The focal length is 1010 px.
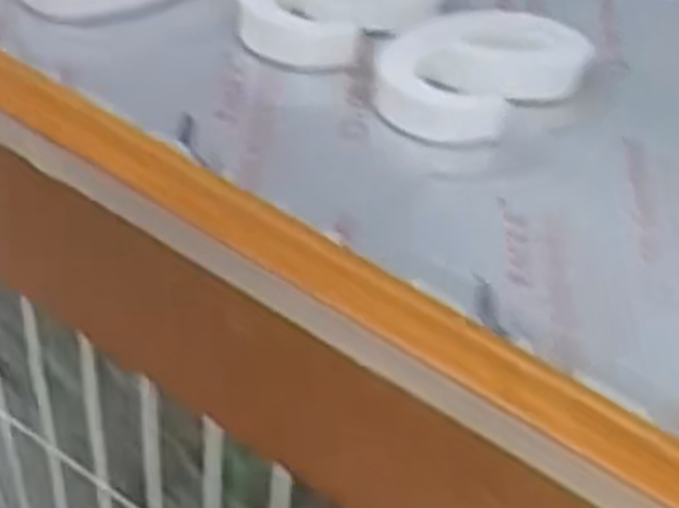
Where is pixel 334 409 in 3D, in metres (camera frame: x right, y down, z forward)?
(-0.002, 0.070, 0.464)

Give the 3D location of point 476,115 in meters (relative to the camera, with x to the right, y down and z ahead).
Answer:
(0.080, -0.080, 0.584)

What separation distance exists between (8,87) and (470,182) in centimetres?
25.4

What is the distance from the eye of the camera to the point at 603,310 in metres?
0.54

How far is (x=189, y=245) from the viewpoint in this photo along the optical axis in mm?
440

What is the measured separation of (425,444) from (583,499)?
7.3 centimetres

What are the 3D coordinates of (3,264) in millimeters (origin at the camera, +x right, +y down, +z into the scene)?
(-184, 5, 572)

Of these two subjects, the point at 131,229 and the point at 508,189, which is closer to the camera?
the point at 131,229

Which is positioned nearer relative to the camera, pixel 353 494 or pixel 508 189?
pixel 353 494

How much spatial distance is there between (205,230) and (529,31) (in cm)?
28.8

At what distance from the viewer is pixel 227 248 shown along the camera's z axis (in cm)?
42.5

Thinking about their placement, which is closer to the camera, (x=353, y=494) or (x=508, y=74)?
(x=353, y=494)

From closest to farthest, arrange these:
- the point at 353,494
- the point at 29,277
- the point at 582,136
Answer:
1. the point at 353,494
2. the point at 29,277
3. the point at 582,136

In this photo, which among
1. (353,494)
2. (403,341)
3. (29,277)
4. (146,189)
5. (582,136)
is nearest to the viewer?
(403,341)

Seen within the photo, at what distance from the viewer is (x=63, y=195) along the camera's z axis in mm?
475

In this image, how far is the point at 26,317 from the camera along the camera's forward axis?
62.5 centimetres

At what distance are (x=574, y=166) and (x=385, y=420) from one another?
0.781 feet

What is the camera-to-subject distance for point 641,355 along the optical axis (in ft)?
1.71

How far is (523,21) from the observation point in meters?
0.62

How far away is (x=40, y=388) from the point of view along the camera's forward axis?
0.69m

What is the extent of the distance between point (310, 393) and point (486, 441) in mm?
95

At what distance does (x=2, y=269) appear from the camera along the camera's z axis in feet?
1.90
